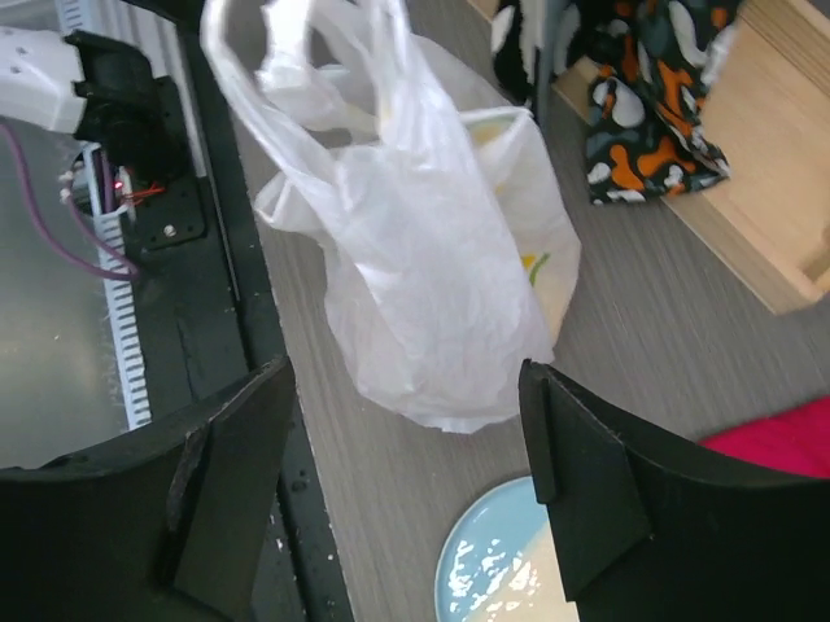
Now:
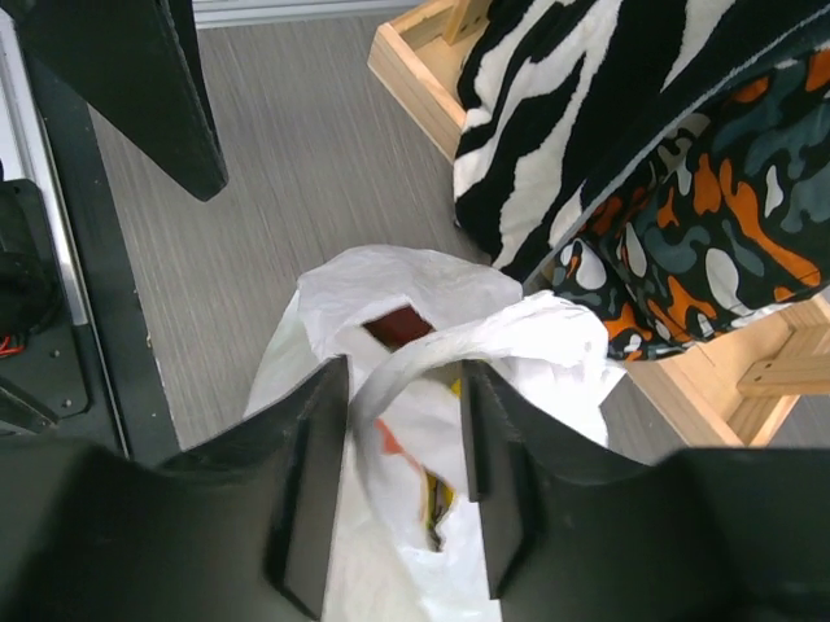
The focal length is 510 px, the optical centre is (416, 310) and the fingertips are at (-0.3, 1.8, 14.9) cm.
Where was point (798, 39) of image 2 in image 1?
out of view
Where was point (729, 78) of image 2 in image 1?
out of view
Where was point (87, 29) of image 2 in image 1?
out of view
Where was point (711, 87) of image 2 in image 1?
out of view
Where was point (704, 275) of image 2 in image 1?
[675, 39]
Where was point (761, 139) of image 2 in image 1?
out of view
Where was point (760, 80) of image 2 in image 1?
out of view
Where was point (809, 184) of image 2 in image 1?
out of view
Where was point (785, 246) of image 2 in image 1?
out of view
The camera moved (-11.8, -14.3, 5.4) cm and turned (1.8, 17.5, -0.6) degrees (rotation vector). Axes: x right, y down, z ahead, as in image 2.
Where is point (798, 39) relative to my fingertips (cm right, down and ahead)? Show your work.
Same point in image 1: out of view, so can't triangulate
Estimated depth ≈ 19.8 cm
Right of the camera ≈ 15.0 cm
Down from the camera ≈ -10.7 cm
Offset = (right, down, depth) - fingertips = (15.0, -10.7, 19.8) - (-0.3, 1.8, 14.9) = (15.3, -12.5, 4.9) cm
Would the fingertips close on that exact spot? no
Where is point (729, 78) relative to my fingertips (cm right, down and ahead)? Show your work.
Same point in image 1: out of view, so can't triangulate
Estimated depth ≈ 22.6 cm
Right of the camera ≈ 14.1 cm
Down from the camera ≈ -10.4 cm
Offset = (right, down, depth) - fingertips = (14.1, -10.4, 22.6) - (-0.3, 1.8, 14.9) = (14.4, -12.2, 7.7) cm
Would the fingertips close on that exact spot? no
